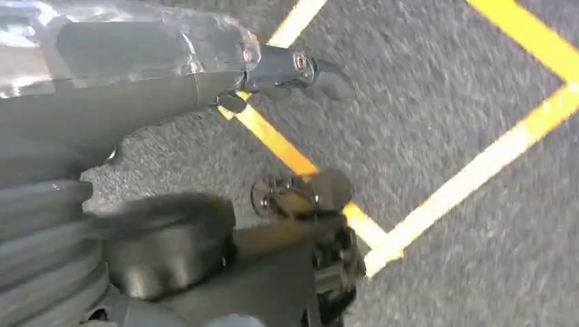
**Is it more than 900 mm from the camera to pixel (352,24)? Return a boolean.**
False

**Is it more than 1000 mm from the camera to pixel (163,158)? Return a boolean.**
False

**Is it more than 300 mm from the camera to pixel (196,150)? Return a boolean.**
True

**Now find how far pixel (163,158) is from pixel (196,150).**
Approximately 69 mm

